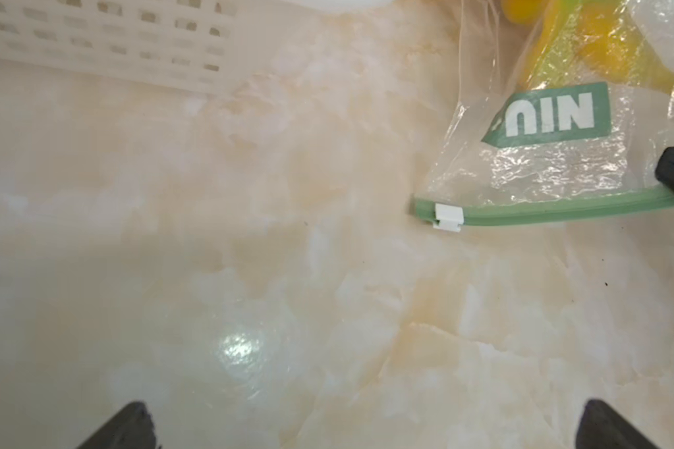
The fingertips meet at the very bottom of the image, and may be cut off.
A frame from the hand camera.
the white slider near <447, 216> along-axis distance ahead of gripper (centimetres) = 12.6
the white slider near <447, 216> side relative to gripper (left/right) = right
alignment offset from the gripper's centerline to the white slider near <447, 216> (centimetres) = right 3.9; down 2.7
